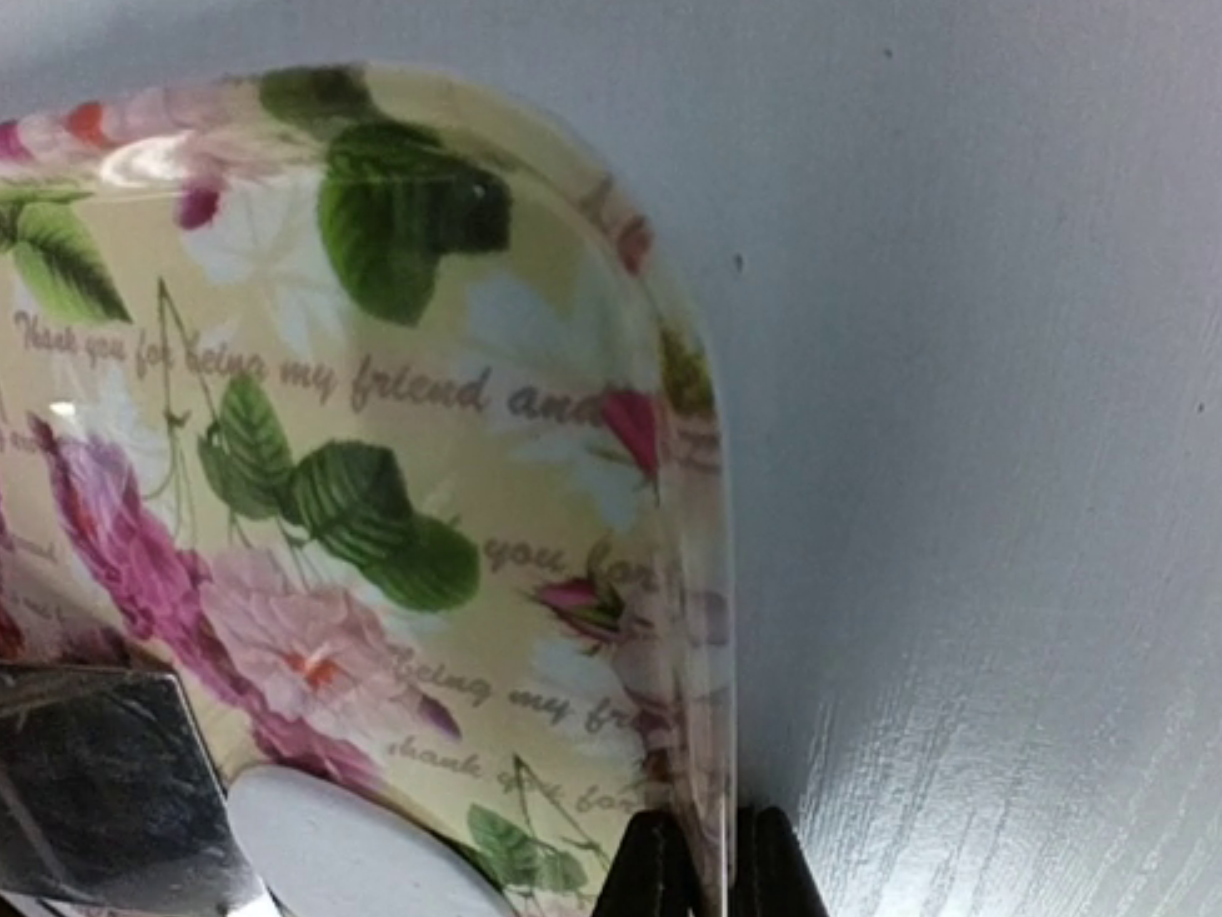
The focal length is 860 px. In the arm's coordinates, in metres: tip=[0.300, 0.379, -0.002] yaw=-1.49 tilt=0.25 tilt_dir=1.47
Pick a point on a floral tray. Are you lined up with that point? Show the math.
Floral tray: at (328, 393)
Going straight down, the gripper lands at: (747, 828)
Offset right in the picture ≈ -0.041 m
Offset up in the picture ≈ 0.054 m
Picture right, in the arm's axes = (cos(yaw), sin(yaw)) = (cos(-1.49), sin(-1.49)) = (0.081, -0.997)
Picture up, in the arm's axes = (-sin(yaw), cos(yaw)) = (0.997, 0.081)
Move = offset right × picture right + offset up × picture up = -0.041 × (0.081, -0.997) + 0.054 × (0.997, 0.081) = (0.051, 0.045) m
Goal = tip + move = (0.300, 0.379) + (0.051, 0.045) = (0.351, 0.424) m
Length of the move = √(0.051² + 0.045²) = 0.068 m
Lined up (within 0.02 m)? 0.068 ≥ 0.02, so no
